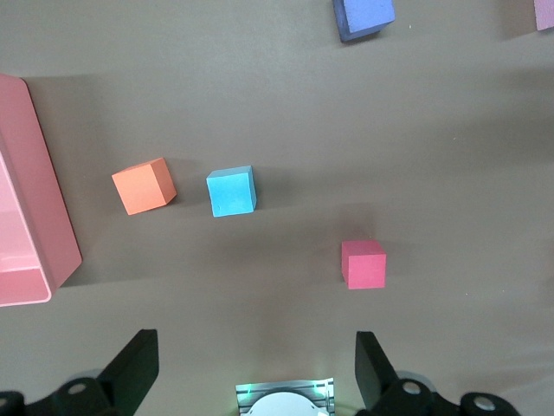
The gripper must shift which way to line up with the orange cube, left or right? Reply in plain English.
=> Going by the photo, left.
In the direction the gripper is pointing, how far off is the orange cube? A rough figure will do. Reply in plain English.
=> That'd be 0.32 metres.
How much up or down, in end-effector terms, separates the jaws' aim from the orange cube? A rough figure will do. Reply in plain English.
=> 0.07 metres up.
